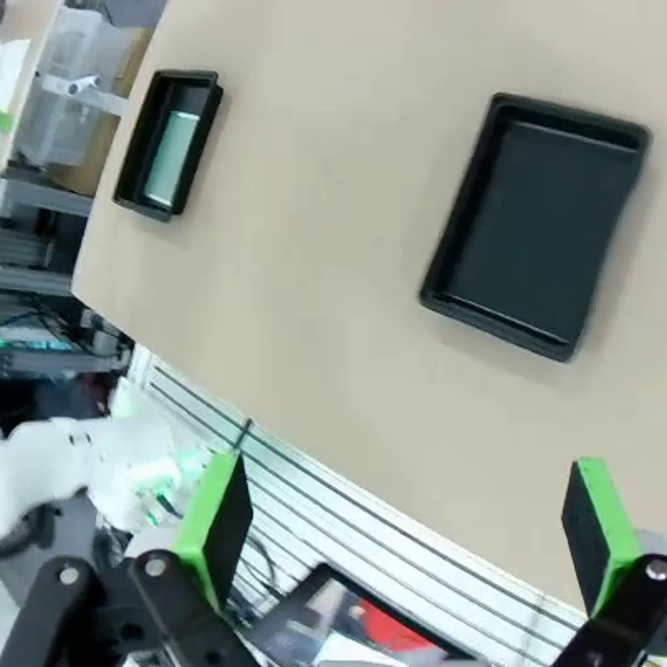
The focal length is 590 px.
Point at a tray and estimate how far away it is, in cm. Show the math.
Position in the image: (555, 169)
Edge pixels: (493, 334), (573, 109)
Size in the image = √((573 − 493)² + (334 − 109)²) = 239 px
Physical size ≈ 19.0 cm
Distance from the camera = focal length × physical size ÷ size in the image = 590 × 19.0 ÷ 239 = 46.9 cm
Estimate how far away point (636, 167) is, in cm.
40.7
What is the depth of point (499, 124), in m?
0.47
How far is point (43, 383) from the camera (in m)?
2.45
